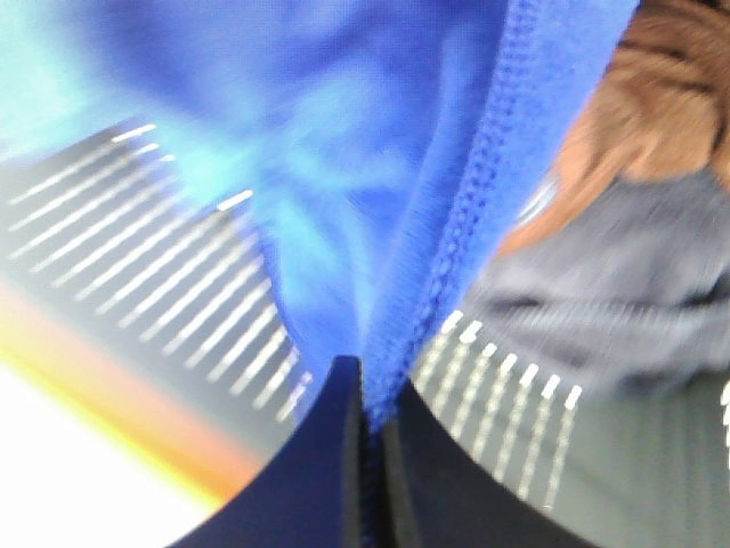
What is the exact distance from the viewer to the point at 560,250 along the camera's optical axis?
21.9cm

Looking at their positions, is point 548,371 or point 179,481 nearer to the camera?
point 179,481

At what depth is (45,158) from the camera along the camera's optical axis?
25.9 centimetres

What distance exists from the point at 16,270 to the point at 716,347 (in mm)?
269

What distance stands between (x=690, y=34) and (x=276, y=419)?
0.19 metres

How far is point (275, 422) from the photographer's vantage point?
212 mm

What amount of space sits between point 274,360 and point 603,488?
0.14 meters

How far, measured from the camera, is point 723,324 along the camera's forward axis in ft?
0.65

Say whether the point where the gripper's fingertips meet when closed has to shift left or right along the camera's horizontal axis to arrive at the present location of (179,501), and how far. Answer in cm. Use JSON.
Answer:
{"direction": "left", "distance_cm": 6.2}

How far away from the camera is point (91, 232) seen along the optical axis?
243mm

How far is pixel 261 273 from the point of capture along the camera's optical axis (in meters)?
0.25

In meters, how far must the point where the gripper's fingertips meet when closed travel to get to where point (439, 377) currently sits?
0.13

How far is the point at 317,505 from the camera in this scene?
67 millimetres

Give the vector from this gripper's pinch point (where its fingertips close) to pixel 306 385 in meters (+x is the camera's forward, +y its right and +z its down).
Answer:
(0.104, -0.022, 0.022)

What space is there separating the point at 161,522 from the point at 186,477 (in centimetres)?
1.5

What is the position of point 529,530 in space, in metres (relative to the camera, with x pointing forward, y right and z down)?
(0.061, 0.018, 0.030)

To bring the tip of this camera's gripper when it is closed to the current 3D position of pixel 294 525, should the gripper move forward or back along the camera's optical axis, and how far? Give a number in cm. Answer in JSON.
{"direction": "back", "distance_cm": 5.8}

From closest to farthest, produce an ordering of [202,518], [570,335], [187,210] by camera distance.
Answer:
[202,518] → [570,335] → [187,210]

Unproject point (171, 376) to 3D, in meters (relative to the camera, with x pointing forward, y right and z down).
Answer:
(0.214, -0.072, 0.048)

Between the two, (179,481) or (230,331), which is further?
(230,331)

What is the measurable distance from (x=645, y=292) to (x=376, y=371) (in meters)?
0.14

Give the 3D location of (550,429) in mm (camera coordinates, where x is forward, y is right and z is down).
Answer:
(236, 78, 75)

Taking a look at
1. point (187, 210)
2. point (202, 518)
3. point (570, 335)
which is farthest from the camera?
point (187, 210)

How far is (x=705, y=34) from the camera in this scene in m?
0.18

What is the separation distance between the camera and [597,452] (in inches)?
9.14

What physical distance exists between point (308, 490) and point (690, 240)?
0.577 ft
